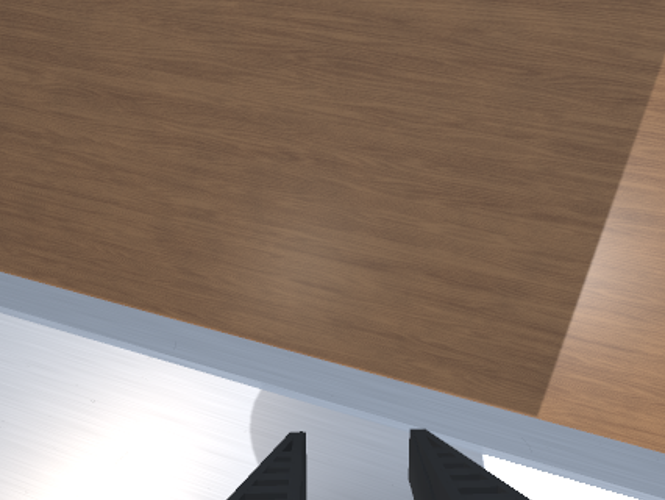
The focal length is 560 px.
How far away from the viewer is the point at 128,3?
89.8cm

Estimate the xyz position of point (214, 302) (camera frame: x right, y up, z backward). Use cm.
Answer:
(-22.4, -10.0, -106.5)

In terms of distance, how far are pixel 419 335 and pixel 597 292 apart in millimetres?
287

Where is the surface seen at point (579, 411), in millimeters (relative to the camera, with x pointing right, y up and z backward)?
(411, -269, -934)

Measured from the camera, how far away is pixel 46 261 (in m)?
1.15

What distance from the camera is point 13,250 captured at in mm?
1164

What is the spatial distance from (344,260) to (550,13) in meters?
0.47

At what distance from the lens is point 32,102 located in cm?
101.7

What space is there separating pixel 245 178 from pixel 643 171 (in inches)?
23.51

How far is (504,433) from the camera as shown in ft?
0.72

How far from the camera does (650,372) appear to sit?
2.875 ft

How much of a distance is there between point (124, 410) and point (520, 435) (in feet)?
0.57

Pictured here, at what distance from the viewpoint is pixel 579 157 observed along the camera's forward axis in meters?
0.79

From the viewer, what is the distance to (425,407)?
0.23 m

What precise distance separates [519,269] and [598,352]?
0.607 ft

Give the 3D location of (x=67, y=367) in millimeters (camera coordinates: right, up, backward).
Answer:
(-122, -55, -257)

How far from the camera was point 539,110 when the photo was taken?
786 mm

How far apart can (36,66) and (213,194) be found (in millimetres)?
381
